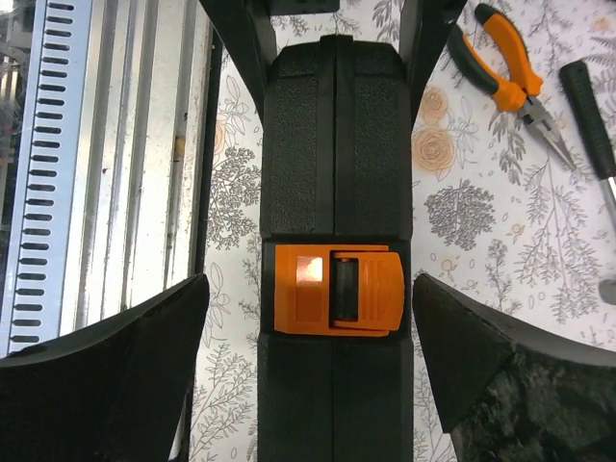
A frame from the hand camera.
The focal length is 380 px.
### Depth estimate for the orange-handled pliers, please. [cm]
I'd estimate 31.2cm.

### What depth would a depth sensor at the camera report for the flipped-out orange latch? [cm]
The flipped-out orange latch sits about 15.5cm away.

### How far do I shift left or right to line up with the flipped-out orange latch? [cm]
Best guess: 1.0cm right.

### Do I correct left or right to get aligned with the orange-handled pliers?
Easy: right.

